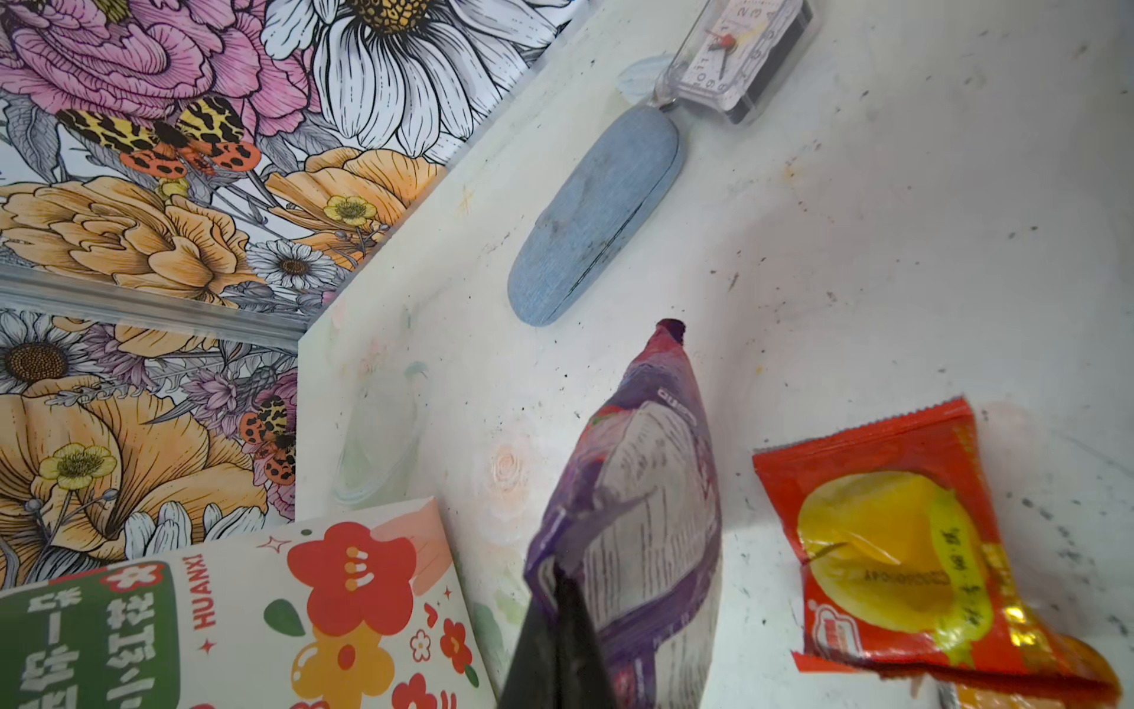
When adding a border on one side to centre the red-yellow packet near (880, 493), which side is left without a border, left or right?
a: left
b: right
a: left
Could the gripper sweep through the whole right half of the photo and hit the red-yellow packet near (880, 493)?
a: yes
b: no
a: yes
